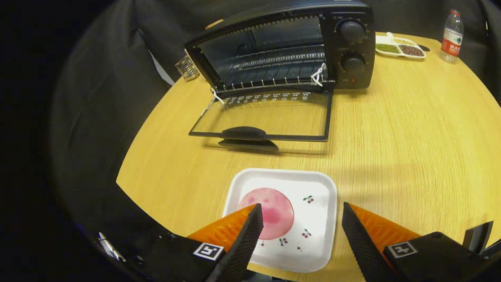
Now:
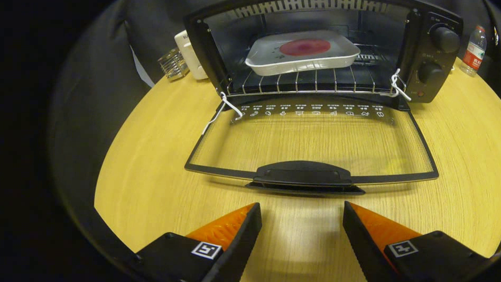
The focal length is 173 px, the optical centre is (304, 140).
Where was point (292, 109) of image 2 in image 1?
[260, 98]
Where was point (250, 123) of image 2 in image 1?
[233, 109]
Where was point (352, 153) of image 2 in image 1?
[289, 126]
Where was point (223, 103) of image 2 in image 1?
[214, 97]
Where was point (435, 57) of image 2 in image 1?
[351, 49]
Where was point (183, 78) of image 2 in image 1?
[196, 78]
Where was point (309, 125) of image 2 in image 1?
[268, 108]
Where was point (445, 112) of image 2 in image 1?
[391, 95]
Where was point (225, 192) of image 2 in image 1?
[211, 152]
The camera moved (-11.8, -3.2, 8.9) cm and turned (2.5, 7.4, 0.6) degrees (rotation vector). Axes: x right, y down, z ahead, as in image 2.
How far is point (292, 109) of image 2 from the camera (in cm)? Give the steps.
In image 1: (260, 98)
Lens distortion: too large to triangulate
Estimated depth ≈ 23.7 cm
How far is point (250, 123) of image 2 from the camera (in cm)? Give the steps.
In image 1: (233, 109)
Lens distortion: too large to triangulate
Estimated depth ≈ 23.5 cm
